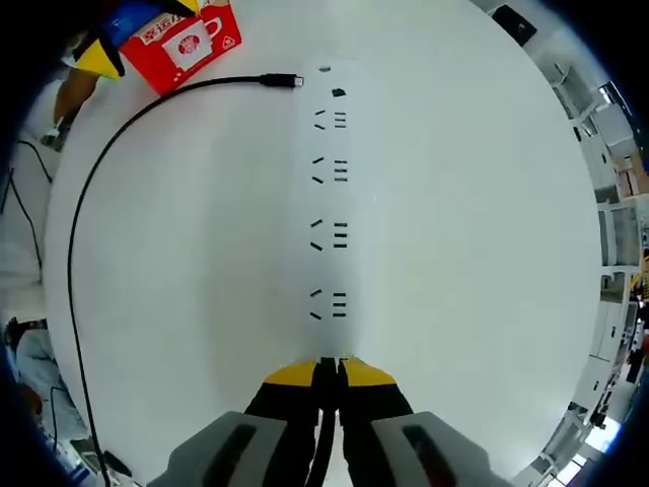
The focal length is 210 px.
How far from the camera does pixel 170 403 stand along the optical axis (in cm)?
11.8

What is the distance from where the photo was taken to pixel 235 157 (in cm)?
12.6

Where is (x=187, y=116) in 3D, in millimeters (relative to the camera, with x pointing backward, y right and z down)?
(-126, -120, -119)

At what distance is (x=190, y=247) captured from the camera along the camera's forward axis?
123 mm

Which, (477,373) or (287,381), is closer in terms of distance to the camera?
(287,381)

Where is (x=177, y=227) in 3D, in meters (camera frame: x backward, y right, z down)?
(-0.123, -0.104, -0.019)

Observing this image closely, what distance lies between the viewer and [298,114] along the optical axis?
0.418 ft

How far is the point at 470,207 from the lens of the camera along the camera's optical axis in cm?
12.9

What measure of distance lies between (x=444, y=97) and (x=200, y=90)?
0.730 ft

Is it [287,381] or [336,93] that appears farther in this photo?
[336,93]

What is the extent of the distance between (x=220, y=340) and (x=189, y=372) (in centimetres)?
4.8

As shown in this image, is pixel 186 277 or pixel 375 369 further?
pixel 186 277

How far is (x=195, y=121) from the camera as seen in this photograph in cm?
12.6

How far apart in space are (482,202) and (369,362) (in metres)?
0.14

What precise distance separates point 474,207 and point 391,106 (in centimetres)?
9.9

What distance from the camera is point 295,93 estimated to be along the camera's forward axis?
12.8 cm

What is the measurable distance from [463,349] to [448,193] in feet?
0.38

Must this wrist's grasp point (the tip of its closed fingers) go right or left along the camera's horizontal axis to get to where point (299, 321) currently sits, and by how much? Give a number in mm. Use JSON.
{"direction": "left", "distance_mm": 27}

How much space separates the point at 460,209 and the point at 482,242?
31 mm

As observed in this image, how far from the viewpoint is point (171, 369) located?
120 mm

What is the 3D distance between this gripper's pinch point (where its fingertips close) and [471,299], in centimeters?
9.6

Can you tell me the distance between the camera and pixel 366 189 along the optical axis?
5.00 inches

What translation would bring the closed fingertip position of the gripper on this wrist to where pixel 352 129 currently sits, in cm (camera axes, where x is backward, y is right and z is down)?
(0.0, 0.6, -14.1)

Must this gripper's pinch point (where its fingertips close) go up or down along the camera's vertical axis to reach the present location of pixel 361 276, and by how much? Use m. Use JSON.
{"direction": "up", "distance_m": 0.043}

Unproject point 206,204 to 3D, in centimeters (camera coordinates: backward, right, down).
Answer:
(-12.4, -8.0, -3.4)
